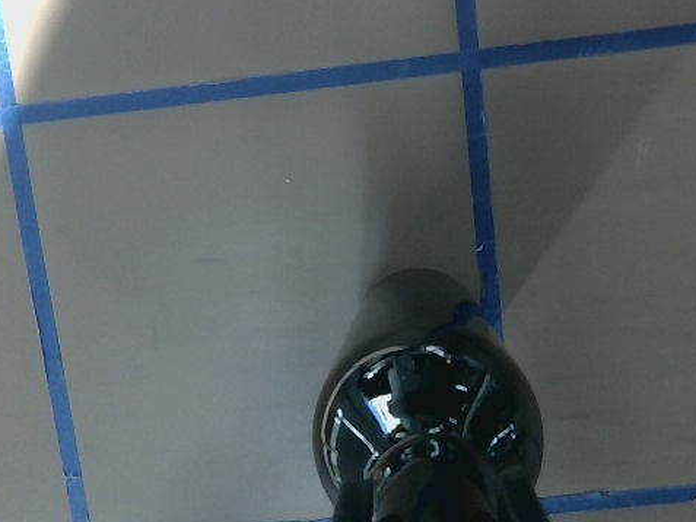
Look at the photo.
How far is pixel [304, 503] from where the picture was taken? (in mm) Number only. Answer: 373
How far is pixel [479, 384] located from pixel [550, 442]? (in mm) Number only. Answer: 184
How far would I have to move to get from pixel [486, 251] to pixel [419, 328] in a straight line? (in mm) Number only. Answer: 144
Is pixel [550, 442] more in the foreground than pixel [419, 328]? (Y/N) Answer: N
